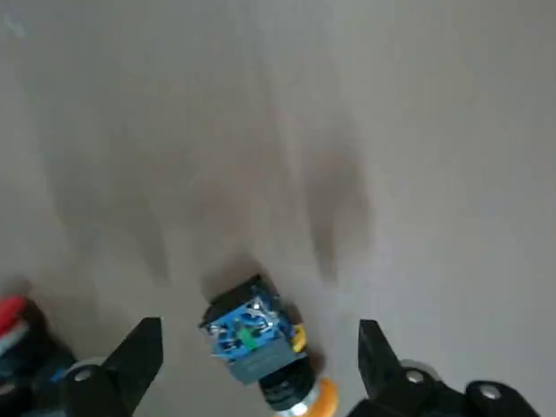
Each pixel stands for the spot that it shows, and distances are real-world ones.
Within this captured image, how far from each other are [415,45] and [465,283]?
12.2cm

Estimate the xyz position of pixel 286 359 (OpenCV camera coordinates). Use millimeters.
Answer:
(4, 75, 172)

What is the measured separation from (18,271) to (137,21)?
14.1 centimetres

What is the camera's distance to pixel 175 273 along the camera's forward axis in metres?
0.18

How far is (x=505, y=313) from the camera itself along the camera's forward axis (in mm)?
187

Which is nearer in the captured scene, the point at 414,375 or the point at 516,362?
the point at 414,375

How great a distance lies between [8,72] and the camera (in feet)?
0.53

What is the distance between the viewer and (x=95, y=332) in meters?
0.19

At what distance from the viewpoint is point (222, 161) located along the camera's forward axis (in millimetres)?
169

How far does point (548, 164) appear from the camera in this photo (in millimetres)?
168

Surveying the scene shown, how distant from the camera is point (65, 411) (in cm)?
7.8

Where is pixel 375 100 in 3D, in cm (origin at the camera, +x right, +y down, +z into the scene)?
(4.5, -5.0, 16.2)

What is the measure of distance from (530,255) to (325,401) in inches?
5.17

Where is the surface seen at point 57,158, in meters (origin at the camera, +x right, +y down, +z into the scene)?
(-0.107, -0.024, 0.169)

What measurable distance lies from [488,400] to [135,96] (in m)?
0.17

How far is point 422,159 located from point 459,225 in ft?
0.13

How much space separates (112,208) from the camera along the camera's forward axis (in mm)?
174

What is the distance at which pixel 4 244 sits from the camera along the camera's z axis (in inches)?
7.02

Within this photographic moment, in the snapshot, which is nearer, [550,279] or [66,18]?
[66,18]

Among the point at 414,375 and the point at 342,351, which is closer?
the point at 414,375

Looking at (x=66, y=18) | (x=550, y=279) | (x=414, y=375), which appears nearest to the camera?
(x=414, y=375)

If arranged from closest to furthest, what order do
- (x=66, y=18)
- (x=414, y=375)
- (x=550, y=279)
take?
(x=414, y=375)
(x=66, y=18)
(x=550, y=279)

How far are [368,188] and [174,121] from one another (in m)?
0.10
